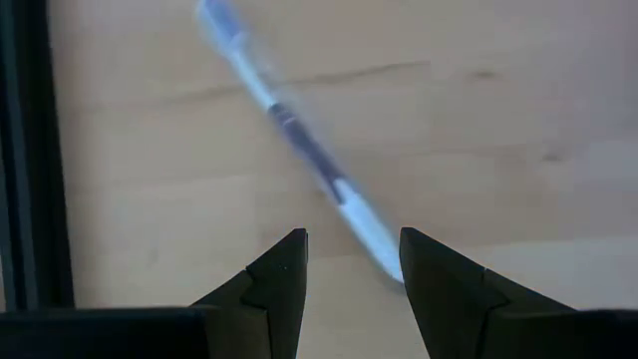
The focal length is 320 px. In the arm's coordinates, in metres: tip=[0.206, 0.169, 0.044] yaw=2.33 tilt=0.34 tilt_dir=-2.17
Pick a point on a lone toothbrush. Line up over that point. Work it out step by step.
Lone toothbrush: pixel (298, 150)
Spot straight below the gripper: (350, 219)
Offset right in the image ~ -0.026 m
Offset up in the image ~ 0.035 m
Image right, in the arm's axes = (cos(yaw), sin(yaw)) = (cos(2.33), sin(2.33)) = (-0.688, 0.725)
Image up, in the arm's axes = (-sin(yaw), cos(yaw)) = (-0.725, -0.688)
Move = offset right * image right + offset up * image up = -0.026 * (-0.688, 0.725) + 0.035 * (-0.725, -0.688) = (-0.007, -0.043) m
Goal = tip + move = (0.206, 0.169) + (-0.007, -0.043) = (0.199, 0.126) m
Length of the move = sqrt((-0.007)**2 + (-0.043)**2) = 0.044 m
Lined up before the move (within 0.02 m)? 0.044 >= 0.02, so no
